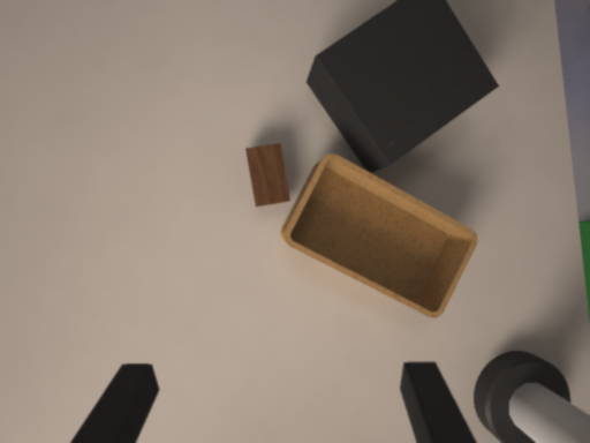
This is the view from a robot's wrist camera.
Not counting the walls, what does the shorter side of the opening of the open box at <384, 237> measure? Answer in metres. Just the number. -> 0.073
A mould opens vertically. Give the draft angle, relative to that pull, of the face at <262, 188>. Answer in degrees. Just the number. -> 90
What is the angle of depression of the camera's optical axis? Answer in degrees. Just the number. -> 84
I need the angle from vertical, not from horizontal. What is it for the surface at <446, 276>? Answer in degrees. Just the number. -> 0
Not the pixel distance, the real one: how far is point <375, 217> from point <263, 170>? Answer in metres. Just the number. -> 0.113
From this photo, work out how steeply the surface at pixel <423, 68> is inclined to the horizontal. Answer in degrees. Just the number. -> 0
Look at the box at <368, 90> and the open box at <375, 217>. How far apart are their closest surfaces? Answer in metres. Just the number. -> 0.010
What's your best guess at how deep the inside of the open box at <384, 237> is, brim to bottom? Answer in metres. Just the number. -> 0.038
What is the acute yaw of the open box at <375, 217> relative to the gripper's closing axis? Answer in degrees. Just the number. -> 29
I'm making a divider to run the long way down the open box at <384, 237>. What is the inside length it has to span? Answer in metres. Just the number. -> 0.141
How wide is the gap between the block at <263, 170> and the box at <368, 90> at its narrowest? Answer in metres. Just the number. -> 0.055
